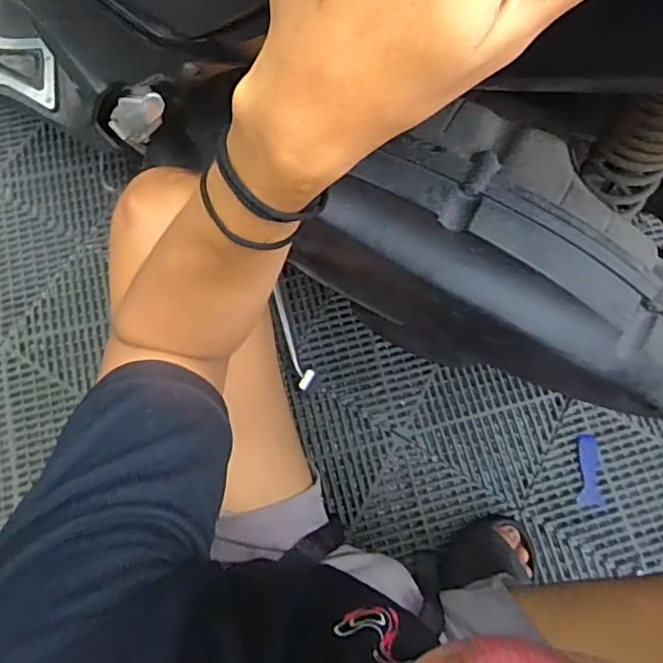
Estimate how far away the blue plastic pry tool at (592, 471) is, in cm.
83.9
